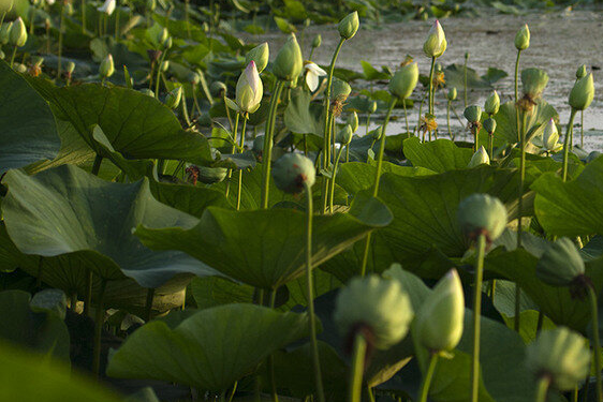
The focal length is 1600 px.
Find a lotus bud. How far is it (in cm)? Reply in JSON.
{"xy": [441, 316], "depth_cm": 192.4}
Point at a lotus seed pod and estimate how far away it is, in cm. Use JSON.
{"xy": [373, 311], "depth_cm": 181.9}
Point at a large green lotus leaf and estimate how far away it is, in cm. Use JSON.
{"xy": [264, 240], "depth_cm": 259.4}
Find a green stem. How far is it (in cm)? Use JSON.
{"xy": [474, 344], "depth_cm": 199.2}
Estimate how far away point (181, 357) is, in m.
2.384
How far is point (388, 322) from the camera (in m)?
1.823
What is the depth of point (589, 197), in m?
2.976
